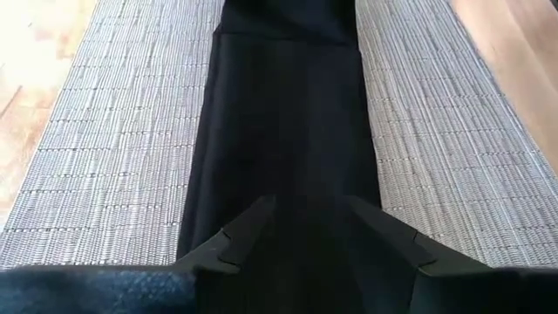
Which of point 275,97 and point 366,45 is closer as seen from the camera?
point 275,97

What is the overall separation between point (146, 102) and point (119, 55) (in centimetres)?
6.2

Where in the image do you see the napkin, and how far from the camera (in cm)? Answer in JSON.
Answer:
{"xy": [288, 122], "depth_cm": 20.3}

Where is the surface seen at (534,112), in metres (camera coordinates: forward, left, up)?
(0.232, -0.211, 0.039)

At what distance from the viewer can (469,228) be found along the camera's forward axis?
0.182 metres

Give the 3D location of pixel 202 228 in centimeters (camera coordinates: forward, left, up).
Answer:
(16.6, 4.6, -4.1)

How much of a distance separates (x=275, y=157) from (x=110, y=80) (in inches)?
6.00

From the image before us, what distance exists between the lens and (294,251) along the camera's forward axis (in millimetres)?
162

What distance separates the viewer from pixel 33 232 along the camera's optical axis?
166mm

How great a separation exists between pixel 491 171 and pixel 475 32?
0.527ft

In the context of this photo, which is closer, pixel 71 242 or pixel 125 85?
pixel 71 242

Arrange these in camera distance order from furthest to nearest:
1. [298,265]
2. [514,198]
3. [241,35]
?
[241,35], [514,198], [298,265]

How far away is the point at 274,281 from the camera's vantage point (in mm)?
154

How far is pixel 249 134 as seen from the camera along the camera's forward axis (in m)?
0.197

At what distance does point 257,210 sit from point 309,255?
0.279ft

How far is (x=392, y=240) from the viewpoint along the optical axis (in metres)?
0.069

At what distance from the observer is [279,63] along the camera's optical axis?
230 mm

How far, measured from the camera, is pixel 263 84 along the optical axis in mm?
219
